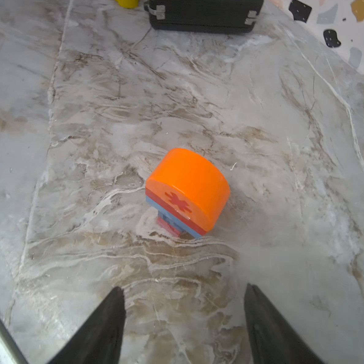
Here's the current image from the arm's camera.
The red asterisk @ 178,202 sits 7.0 cm from the gripper's fingertips.
